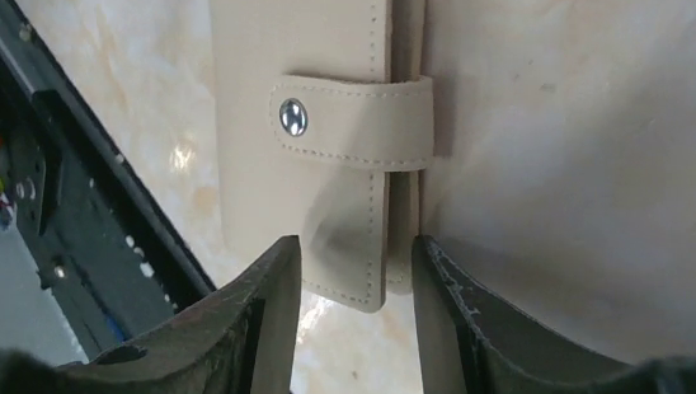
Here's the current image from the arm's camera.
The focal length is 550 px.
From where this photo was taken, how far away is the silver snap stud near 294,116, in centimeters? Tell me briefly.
The depth is 14.7 cm.
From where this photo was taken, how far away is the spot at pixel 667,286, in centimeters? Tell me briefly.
The depth is 11.0 cm.
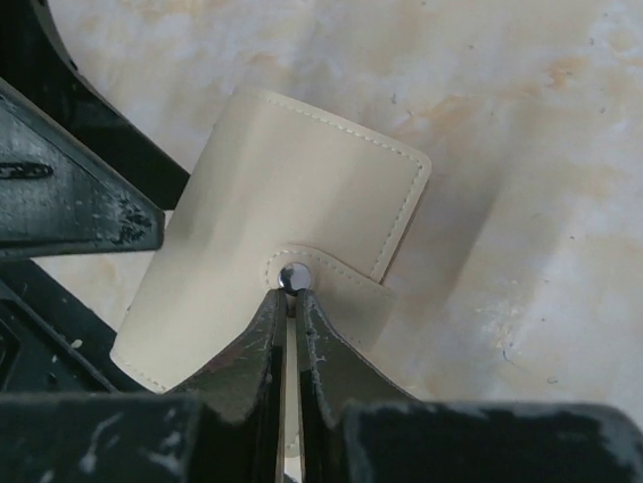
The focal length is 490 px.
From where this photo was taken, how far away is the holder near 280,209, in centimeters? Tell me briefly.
The depth is 15.3 cm.
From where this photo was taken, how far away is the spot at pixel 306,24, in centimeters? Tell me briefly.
The depth is 26.6 cm.
